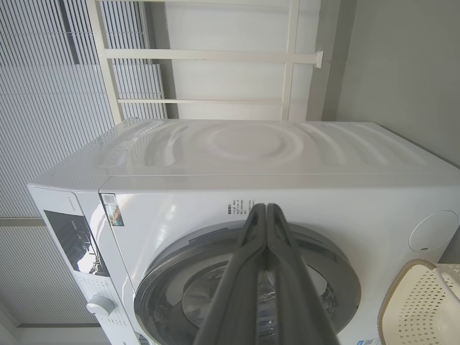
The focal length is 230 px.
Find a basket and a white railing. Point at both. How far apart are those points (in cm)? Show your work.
Basket: pixel (444, 304), depth ≈ 48.4 cm
White railing: pixel (289, 58), depth ≈ 101.7 cm
Offset across the image ≈ 82.6 cm
Depth offset = 101.7 - 48.4 = 53.3 cm
Total distance = √(offset across the image² + depth offset²) = √(82.6² + 53.3²) = 98.3 cm
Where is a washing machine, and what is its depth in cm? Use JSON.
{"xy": [146, 200], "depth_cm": 37.2}
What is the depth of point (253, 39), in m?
1.044
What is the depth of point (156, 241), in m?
0.410
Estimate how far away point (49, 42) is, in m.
1.006
